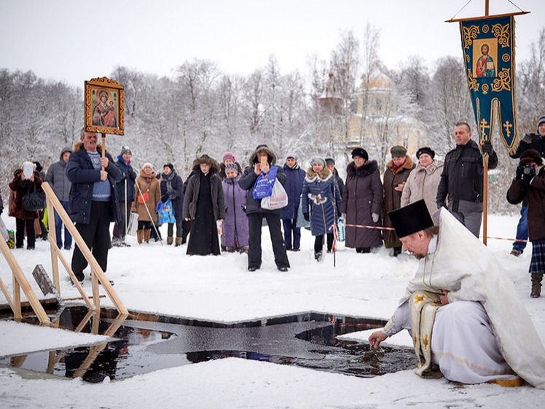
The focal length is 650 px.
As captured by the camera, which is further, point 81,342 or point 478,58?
point 478,58

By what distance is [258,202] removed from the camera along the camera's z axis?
10.5 metres

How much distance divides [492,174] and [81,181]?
20.2m

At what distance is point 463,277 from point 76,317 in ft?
14.2

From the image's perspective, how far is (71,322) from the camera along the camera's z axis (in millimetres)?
6478

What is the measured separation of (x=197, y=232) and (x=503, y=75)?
19.2 feet

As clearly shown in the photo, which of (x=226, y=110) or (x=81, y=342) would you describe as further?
(x=226, y=110)

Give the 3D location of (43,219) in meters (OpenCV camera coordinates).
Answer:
(-5.31, 0.35, 15.05)

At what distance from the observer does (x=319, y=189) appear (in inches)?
473

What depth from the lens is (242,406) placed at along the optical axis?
3633 mm

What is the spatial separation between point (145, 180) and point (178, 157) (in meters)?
30.3

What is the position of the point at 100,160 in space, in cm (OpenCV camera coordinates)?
(-227, -58, 861)

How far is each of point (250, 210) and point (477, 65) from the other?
4139mm

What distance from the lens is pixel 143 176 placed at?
1579cm

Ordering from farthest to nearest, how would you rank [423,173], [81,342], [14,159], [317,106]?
[317,106]
[14,159]
[423,173]
[81,342]

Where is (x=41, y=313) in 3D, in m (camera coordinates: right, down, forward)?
(-2.23, 1.05, 6.28)

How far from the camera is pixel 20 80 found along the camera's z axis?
175 ft

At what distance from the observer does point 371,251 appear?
11643 millimetres

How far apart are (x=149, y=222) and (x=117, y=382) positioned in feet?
37.3

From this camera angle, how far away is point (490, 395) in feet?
11.9

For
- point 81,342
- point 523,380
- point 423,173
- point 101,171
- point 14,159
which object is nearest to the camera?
point 523,380

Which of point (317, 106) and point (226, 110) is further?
point (226, 110)

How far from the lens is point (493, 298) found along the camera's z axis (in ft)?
12.6
